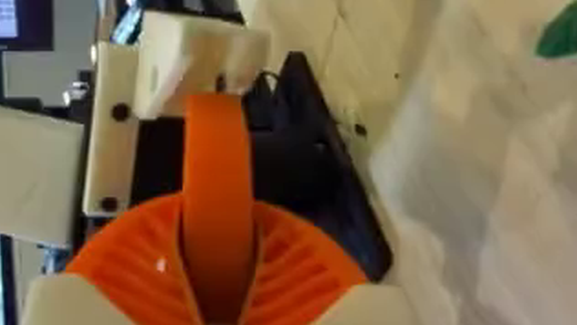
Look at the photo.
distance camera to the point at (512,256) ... 33.3 centimetres
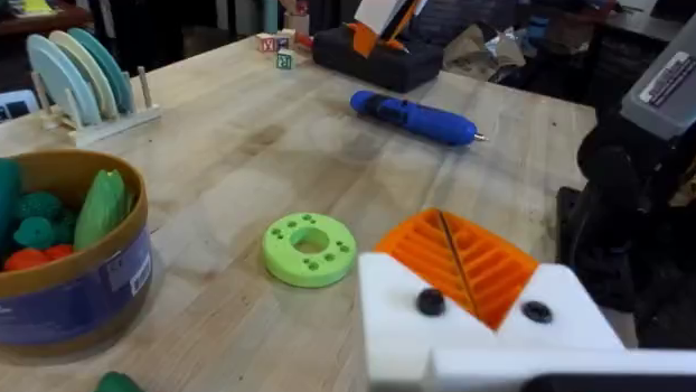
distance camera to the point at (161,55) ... 237.4 centimetres
